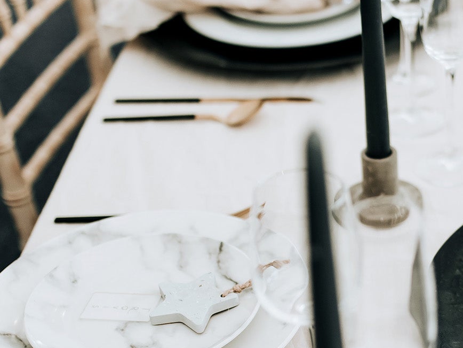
> What distance separates the black charger plate at (264, 58) from the white salad plate at (125, 300)?
1: 6.1 ft 2: 0.7 ft 3: 1.4 ft 4: 3.0 ft
3
> Which is nearer to us in this shot, the white salad plate at (125, 300) or the black charger plate at (264, 58)?
1: the black charger plate 2: the white salad plate
2
